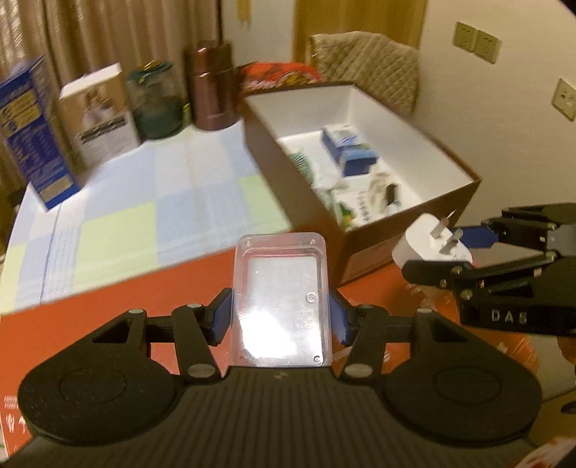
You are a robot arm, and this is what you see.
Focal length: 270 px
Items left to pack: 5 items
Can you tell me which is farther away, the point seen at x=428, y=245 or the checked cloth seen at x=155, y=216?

checked cloth

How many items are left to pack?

5 items

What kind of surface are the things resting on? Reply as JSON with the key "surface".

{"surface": "table"}

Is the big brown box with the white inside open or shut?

Open

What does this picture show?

A black robot gripper is in front of a table with an open box of small items on it, while another black gripper on the right holds a small white object.

